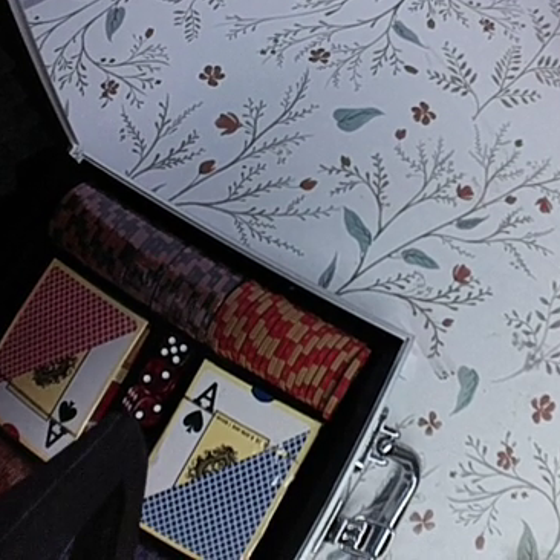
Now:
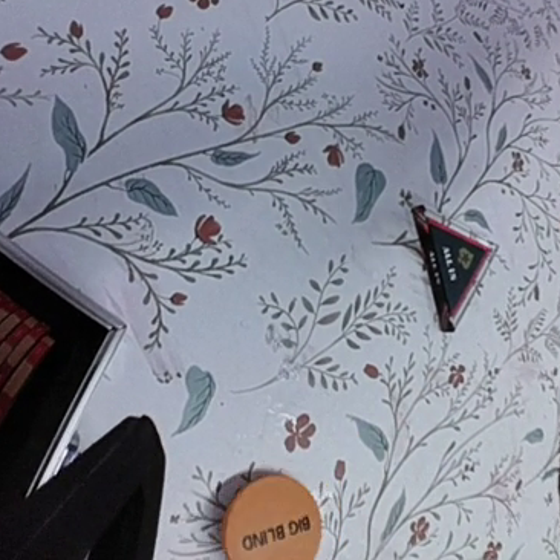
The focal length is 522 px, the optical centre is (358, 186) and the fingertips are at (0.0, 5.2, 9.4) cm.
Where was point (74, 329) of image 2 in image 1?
[382, 343]
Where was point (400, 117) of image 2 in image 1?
out of view
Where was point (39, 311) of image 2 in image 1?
[359, 335]
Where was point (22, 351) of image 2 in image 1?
[353, 354]
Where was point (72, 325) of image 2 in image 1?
[381, 340]
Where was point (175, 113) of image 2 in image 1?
[425, 202]
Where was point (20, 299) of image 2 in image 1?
[347, 329]
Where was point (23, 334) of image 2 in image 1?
[352, 346]
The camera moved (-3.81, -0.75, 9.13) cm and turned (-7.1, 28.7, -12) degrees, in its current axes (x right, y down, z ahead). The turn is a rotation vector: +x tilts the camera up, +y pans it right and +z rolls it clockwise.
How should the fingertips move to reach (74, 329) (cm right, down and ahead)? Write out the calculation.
In image 1: (382, 343)
Lens distortion: too large to triangulate
Depth by eye ≈ 13.2 cm
Right of the camera ≈ -8.2 cm
Down from the camera ≈ 4.1 cm
From the fingertips = (right, down, depth) − fingertips = (-8.2, 4.1, 13.2) − (0.0, 5.2, 9.4) = (-8.2, -1.1, 3.8) cm
Between the fingers? no
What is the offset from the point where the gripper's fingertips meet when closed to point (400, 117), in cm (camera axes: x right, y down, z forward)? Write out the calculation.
In image 1: out of view, so can't triangulate
Depth by eye ≈ 29.1 cm
Right of the camera = (x − centre x) × depth ÷ focal length = (400 − 358) × 29.1 ÷ 522 = 2.3 cm
Down from the camera = (y − centre y) × depth ÷ focal length = (117 − 186) × 29.1 ÷ 522 = -3.8 cm
From the fingertips = (right, down, depth) − fingertips = (2.3, -3.8, 29.1) − (0.0, 5.2, 9.4) = (2.3, -9.0, 19.7) cm
Between the fingers? no
